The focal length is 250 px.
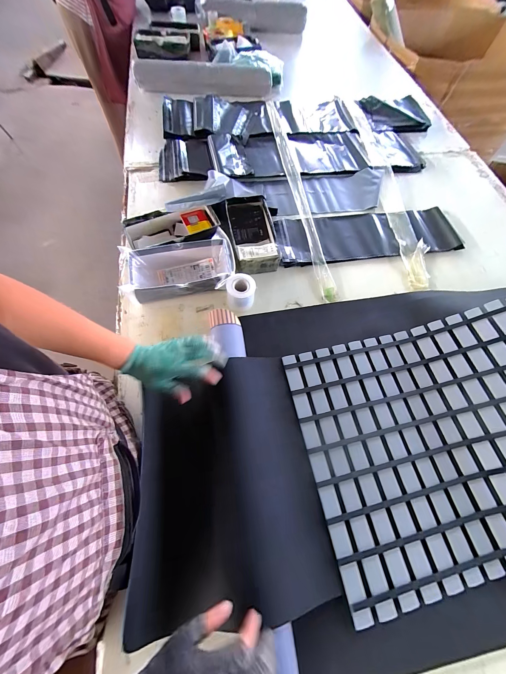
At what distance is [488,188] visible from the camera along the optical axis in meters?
0.85

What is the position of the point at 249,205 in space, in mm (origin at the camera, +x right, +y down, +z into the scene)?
(-9, -365, 703)

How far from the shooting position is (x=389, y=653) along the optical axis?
371mm

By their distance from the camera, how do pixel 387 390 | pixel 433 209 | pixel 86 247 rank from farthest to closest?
1. pixel 86 247
2. pixel 433 209
3. pixel 387 390

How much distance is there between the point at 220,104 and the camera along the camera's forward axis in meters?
0.86

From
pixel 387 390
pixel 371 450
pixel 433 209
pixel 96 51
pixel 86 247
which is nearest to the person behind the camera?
pixel 371 450

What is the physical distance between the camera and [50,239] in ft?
4.79

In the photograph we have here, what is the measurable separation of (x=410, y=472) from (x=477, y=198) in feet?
3.00

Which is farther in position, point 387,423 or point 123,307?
point 123,307

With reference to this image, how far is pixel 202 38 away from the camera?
0.92 metres

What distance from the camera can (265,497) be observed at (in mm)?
462

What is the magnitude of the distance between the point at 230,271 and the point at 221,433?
0.35 metres

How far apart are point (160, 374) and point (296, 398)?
0.27 meters

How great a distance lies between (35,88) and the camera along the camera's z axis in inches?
53.88

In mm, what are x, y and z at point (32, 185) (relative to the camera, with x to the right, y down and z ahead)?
(-1247, -856, 1437)

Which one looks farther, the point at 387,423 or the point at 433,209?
the point at 433,209

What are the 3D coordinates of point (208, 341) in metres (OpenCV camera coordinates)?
(-0.080, 0.007, 0.465)

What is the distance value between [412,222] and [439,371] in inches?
18.32

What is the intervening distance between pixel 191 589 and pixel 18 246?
5.934 feet

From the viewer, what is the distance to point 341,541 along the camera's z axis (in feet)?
1.38

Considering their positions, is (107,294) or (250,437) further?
(107,294)

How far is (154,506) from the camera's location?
0.45 meters

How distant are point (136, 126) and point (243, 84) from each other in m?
0.45
